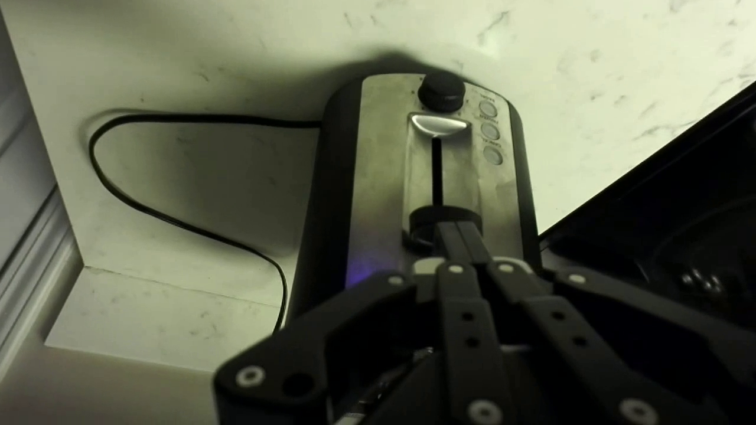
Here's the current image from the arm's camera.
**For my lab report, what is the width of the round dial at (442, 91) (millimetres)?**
~28 millimetres

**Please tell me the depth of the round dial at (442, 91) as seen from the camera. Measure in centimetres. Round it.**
~27 centimetres

